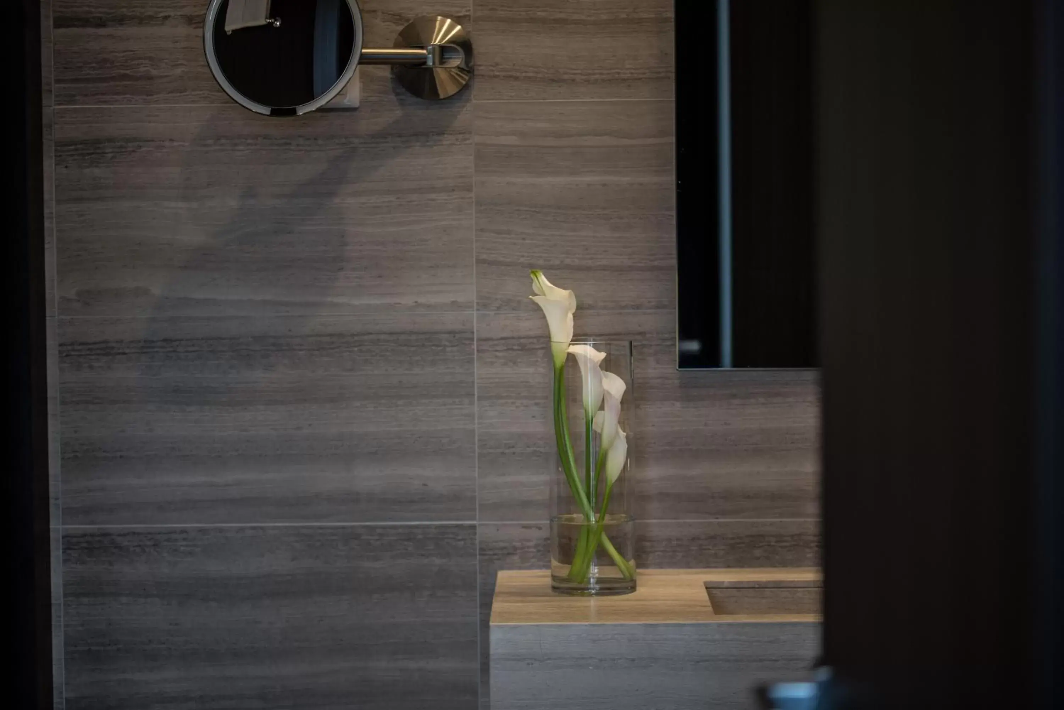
Euclidean the mirror swing arm at pixel 427,54–the green flower stem at pixel 568,446	0.53 m
distance from the glass cylinder vase at pixel 593,469 to pixel 1056,28	1.15 m
the glass cylinder vase at pixel 593,469 z-depth	1.86 m
pixel 1056,28 vs the mirror swing arm at pixel 427,54 nearer camera	pixel 1056,28
the green flower stem at pixel 568,446 distance to camera	1.87 m
the wooden shelf at pixel 645,599 z distance from camera	1.83 m
Distance (pixel 633,29, the wooden shelf at pixel 645,599)	0.75 m
